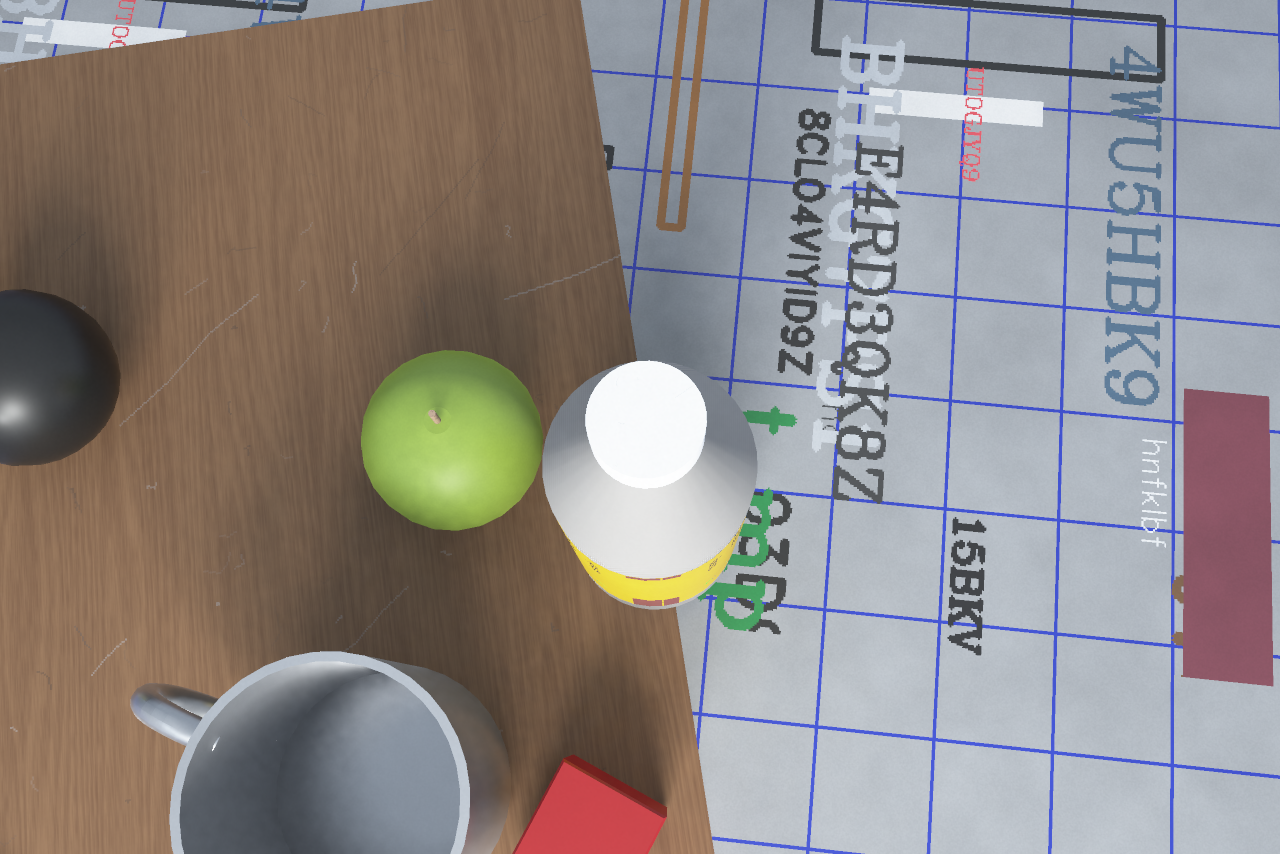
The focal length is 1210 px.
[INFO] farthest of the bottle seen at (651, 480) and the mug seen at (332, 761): the mug
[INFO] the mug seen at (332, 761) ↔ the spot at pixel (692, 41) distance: 33 cm
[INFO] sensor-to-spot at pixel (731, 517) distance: 34 cm
